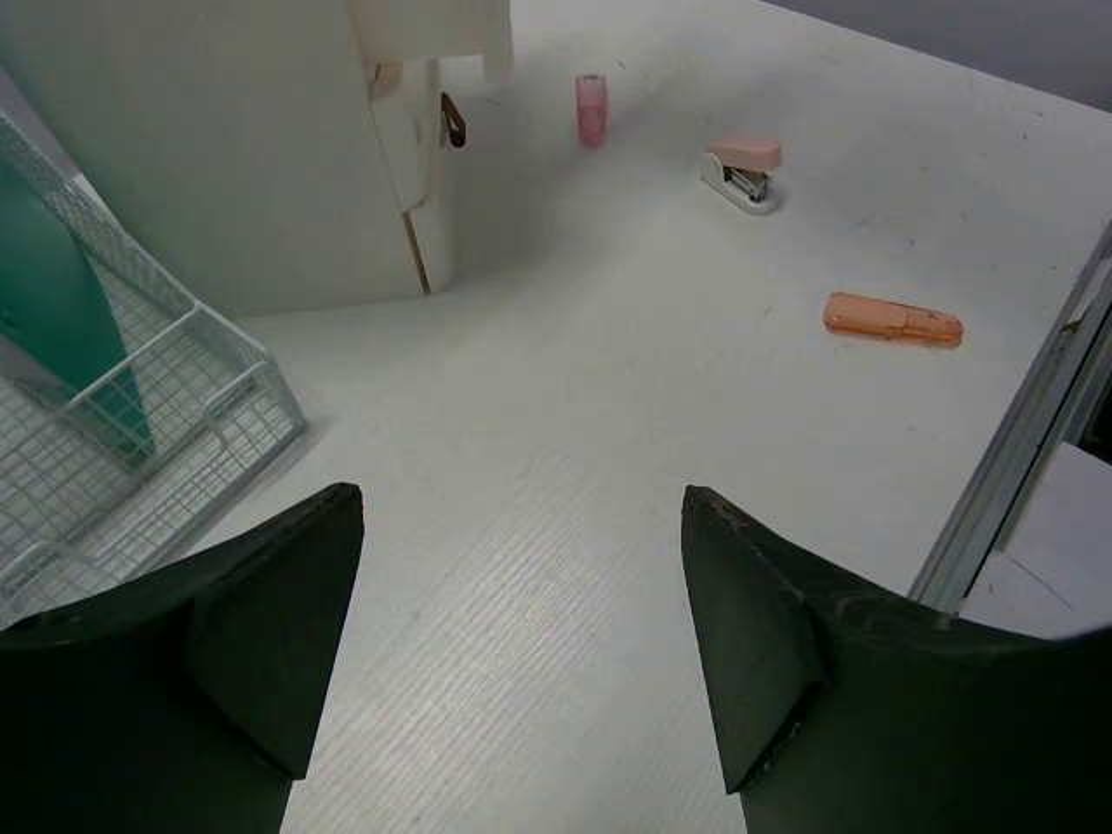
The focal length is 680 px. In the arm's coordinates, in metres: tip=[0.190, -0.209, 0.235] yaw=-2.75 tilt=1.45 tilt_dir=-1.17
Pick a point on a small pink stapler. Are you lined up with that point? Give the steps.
Small pink stapler: at (735, 165)
Going straight down, the gripper lands at: (547, 702)
Error right in the image ≈ 0.138 m
Error up in the image ≈ 0.365 m
Image right, in the arm's axes = (cos(yaw), sin(yaw)) = (cos(-2.75), sin(-2.75)) = (-0.924, -0.382)
Image up, in the arm's axes = (-sin(yaw), cos(yaw)) = (0.382, -0.924)
Move = error right × image right + error up × image up = 0.138 × (-0.924, -0.382) + 0.365 × (0.382, -0.924) = (0.012, -0.390) m
Target = tip + move = (0.190, -0.209) + (0.012, -0.390) = (0.202, -0.599) m
Length of the move = √(0.012² + (-0.390)²) = 0.390 m
Lined up (within 0.02 m)? 0.390 ≥ 0.02, so no
